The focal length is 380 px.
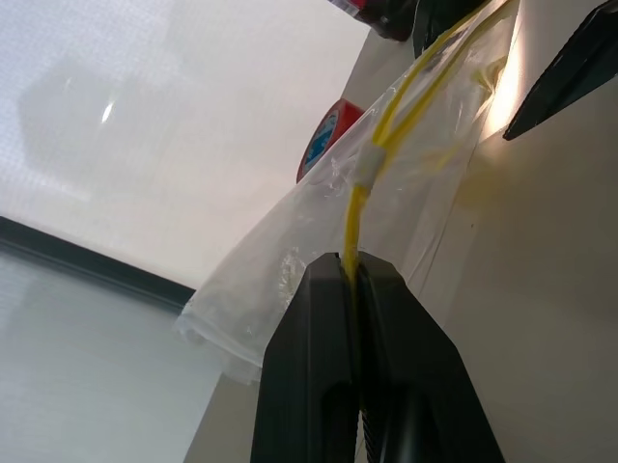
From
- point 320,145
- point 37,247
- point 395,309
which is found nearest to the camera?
point 395,309

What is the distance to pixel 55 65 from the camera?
0.677 m

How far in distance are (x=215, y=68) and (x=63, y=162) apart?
343 millimetres

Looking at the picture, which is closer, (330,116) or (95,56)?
(330,116)

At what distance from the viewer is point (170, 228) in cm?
78.9

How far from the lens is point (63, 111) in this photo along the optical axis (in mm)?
697

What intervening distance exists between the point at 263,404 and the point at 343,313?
2.1cm

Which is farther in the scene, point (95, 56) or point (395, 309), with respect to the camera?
point (95, 56)

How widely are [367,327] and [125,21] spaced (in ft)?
2.704

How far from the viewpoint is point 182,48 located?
733 mm

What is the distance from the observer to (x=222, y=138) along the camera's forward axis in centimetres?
78.5

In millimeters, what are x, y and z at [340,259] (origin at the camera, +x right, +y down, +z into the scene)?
(7, 6, 90)

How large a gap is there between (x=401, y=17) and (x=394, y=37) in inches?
1.18

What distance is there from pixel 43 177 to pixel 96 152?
0.336ft

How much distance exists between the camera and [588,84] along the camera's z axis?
0.119m

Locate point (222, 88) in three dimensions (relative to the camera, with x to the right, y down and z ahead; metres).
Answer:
(-0.174, -0.296, 0.768)

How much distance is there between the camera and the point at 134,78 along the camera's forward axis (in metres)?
0.719

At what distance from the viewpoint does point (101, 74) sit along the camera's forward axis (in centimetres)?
70.2

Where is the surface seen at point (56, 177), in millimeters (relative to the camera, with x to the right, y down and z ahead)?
(-477, -107, 715)

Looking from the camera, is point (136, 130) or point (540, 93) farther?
point (136, 130)

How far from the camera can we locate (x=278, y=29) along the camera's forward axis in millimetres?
777

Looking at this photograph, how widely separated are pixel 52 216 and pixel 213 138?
34.4 cm

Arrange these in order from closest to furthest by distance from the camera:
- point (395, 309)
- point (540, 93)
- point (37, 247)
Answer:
point (395, 309)
point (540, 93)
point (37, 247)
